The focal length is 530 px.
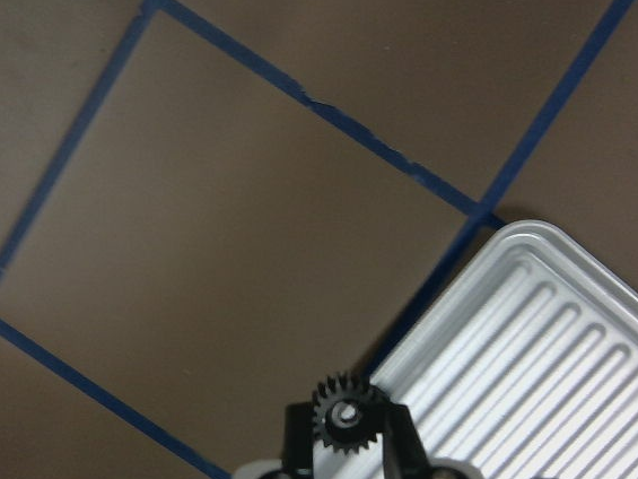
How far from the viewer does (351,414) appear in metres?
0.15

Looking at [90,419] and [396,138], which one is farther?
[90,419]

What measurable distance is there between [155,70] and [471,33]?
0.20m

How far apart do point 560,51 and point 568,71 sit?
0.042 feet

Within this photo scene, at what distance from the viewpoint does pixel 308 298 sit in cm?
33.9

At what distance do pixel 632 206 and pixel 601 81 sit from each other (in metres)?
0.08

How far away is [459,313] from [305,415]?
0.673 feet

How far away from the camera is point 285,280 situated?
339 mm

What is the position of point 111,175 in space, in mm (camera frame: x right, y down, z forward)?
(-135, -41, 339)

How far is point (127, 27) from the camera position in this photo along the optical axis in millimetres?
330

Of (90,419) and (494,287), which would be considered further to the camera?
(90,419)

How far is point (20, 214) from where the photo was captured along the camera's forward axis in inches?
13.57

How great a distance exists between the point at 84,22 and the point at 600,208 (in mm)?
341

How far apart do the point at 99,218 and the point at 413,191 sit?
0.20m

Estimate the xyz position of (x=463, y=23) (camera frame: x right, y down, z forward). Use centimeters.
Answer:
(8.6, -13.0, 31.9)

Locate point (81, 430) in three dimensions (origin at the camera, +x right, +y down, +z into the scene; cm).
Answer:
(-16.3, 13.2, 35.5)

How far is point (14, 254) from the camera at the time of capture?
1.139 ft

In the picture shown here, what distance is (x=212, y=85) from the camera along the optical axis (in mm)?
330

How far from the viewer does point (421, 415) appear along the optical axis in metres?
0.34

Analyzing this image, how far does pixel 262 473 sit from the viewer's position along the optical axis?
0.385ft
